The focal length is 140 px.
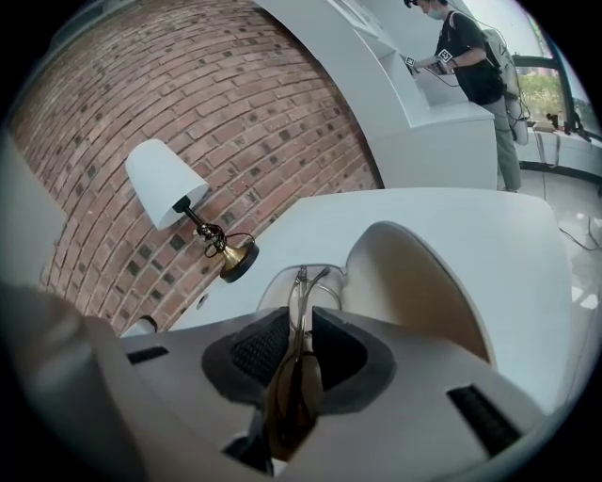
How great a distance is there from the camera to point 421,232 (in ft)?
0.46

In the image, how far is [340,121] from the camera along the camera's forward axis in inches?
22.98

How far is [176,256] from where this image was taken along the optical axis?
363 millimetres

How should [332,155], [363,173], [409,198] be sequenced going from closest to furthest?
[409,198], [332,155], [363,173]

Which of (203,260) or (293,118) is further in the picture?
(293,118)

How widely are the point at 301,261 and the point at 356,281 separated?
126 millimetres

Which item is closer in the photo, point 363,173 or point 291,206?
point 291,206

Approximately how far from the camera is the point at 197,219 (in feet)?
0.96

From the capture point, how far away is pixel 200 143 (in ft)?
1.12

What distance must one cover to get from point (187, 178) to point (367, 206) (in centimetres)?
35.6

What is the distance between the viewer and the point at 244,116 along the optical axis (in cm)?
38.4

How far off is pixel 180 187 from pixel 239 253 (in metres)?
0.20

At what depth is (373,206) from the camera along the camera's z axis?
0.758 feet

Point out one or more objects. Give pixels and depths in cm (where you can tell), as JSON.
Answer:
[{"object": "glasses", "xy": [294, 391]}, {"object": "case lid", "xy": [414, 281], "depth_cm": 7.0}]

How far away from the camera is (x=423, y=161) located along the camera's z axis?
0.48 m

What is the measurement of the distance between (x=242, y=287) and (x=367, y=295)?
10.32 inches

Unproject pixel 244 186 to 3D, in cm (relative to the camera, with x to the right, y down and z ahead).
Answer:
(-18.9, -17.5, 44.0)

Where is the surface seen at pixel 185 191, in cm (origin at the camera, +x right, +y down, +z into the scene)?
(-22.1, -9.2, 22.2)
